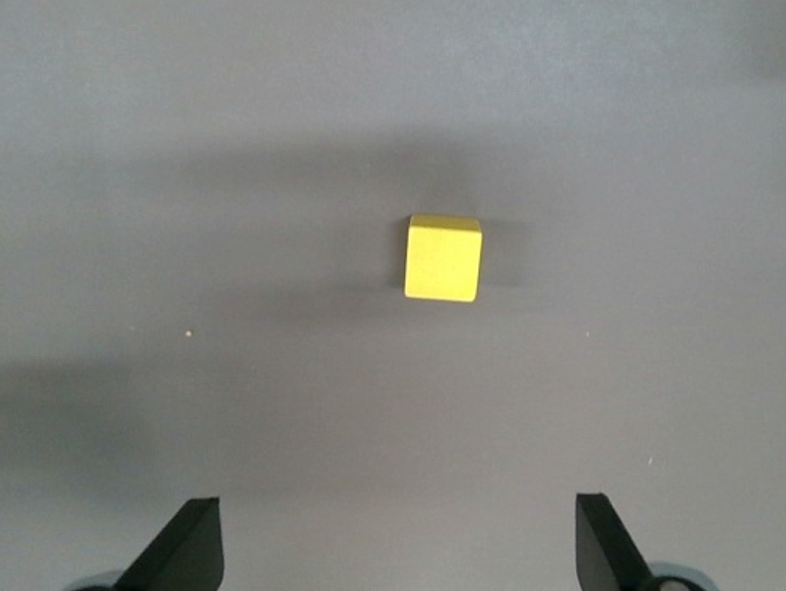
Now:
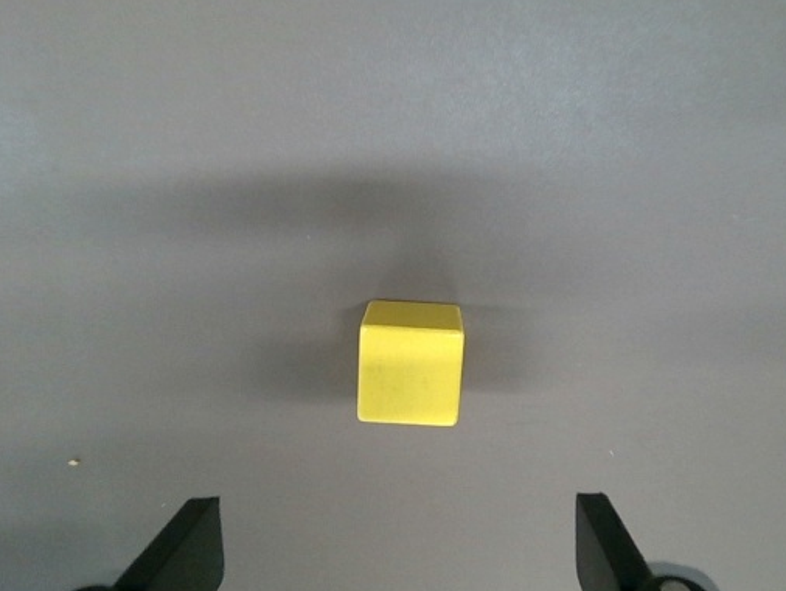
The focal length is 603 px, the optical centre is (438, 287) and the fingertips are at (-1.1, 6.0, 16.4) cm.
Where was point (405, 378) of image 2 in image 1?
[439, 265]
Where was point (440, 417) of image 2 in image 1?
[463, 295]
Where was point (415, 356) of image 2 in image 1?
[447, 250]
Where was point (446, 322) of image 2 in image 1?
[469, 227]
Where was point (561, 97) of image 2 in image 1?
[557, 65]
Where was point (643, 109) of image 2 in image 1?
[617, 75]
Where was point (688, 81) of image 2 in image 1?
[651, 55]
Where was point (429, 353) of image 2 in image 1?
[457, 248]
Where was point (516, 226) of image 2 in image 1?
[521, 161]
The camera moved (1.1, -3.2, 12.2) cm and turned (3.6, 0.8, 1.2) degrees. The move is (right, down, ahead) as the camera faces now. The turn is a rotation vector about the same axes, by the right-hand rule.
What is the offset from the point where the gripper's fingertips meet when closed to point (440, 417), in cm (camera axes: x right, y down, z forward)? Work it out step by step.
Same point in image 1: (463, 295)
Lens distortion: small
Corrected for the turn = (463, 295) rotated by (-3.6, -0.8, -1.2) degrees = (455, 333)
Shift in y = 333 - 417 = -84 px
Pixels from centre = 333 - 287 = 46 px
Depth = (focal length * move down - pixels from centre * move ahead) / shift = (603 * (-3.2) - 46 * 12.2) / (-84) = (-1929.6 - 561.2) / (-84) = -2490.8 / (-84) = 29.7 cm
Right of the camera = (x - centre x) * depth / focal length = (440 - 438) * 29.7 / 603 = 0.1 cm
Down from the camera = (y - centre y) * depth / focal length = (417 - 287) * 29.7 / 603 = 6.4 cm
From the fingertips = (right, down, depth) - fingertips = (0.1, 6.4, 29.7) - (-1.1, 6.0, 16.4) = (1.2, 0.4, 13.3) cm
Would closing now pinch that exact spot? no
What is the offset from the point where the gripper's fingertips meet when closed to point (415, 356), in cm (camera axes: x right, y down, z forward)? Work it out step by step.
Same point in image 1: (447, 250)
Lens distortion: small
Corrected for the turn = (447, 250) rotated by (-3.6, -0.8, -1.2) degrees = (438, 288)
Shift in y = 288 - 356 = -68 px
Pixels from centre = 288 - 287 = 1 px
Depth = (focal length * move down - pixels from centre * move ahead) / shift = (603 * (-3.2) - 1 * 12.2) / (-68) = (-1929.6 - 12.2) / (-68) = -1941.8 / (-68) = 28.6 cm
Right of the camera = (x - centre x) * depth / focal length = (415 - 438) * 28.6 / 603 = -1.1 cm
Down from the camera = (y - centre y) * depth / focal length = (356 - 287) * 28.6 / 603 = 3.3 cm
From the fingertips = (right, down, depth) - fingertips = (-1.1, 3.3, 28.6) - (-1.1, 6.0, 16.4) = (0.0, -2.7, 12.2) cm
Would closing now pinch that exact spot? no
